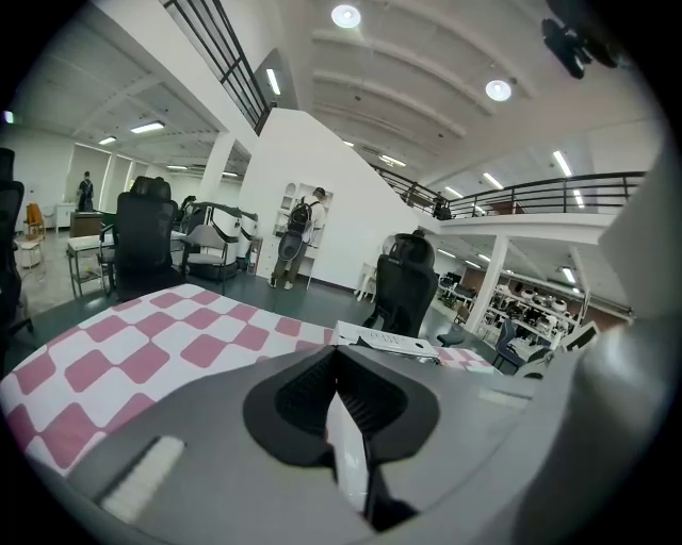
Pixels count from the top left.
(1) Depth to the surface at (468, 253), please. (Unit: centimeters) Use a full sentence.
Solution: The surface at (468, 253) sits 568.1 centimeters from the camera.
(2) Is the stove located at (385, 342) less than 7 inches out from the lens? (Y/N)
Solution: N.
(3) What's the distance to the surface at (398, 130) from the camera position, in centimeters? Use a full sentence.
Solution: The z-distance from the camera to the surface at (398, 130) is 489.1 centimeters.
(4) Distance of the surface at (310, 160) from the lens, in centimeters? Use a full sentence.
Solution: The z-distance from the camera to the surface at (310, 160) is 281.9 centimeters.
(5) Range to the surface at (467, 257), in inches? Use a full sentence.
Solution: The distance from the camera to the surface at (467, 257) is 229.8 inches.
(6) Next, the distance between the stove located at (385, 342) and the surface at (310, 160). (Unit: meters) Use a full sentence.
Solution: The distance separating the stove located at (385, 342) and the surface at (310, 160) is roughly 3.486 meters.
